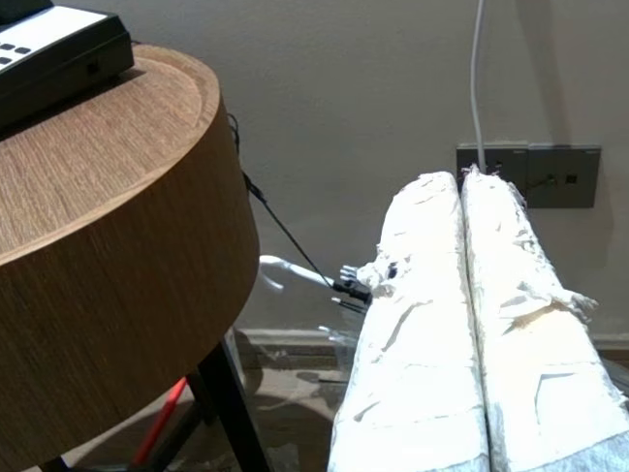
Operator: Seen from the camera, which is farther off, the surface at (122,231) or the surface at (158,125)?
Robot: the surface at (158,125)
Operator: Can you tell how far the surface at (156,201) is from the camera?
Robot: 41.3 cm
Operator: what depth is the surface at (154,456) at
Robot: 87.0 cm
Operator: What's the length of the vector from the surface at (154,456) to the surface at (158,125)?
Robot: 54.1 cm
